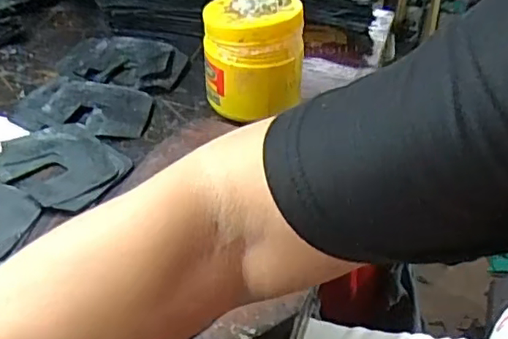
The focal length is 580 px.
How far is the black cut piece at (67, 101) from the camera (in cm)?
56.0
